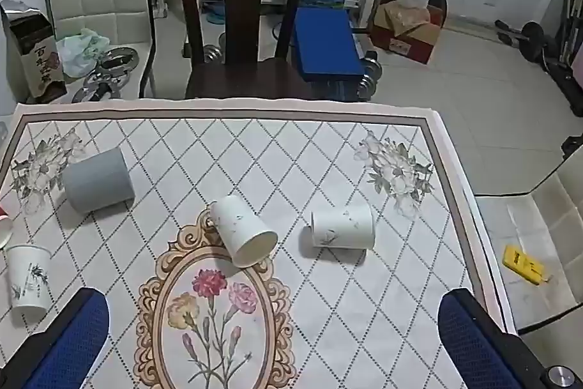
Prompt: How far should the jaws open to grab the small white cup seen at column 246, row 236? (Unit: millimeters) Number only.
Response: 60

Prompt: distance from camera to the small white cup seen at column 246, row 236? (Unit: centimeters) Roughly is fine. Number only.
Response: 52

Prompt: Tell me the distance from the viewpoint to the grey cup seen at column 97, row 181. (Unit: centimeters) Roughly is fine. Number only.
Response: 55

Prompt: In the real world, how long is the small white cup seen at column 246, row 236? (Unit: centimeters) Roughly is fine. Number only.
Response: 10

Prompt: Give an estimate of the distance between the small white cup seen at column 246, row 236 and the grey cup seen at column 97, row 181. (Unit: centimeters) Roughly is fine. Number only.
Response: 24

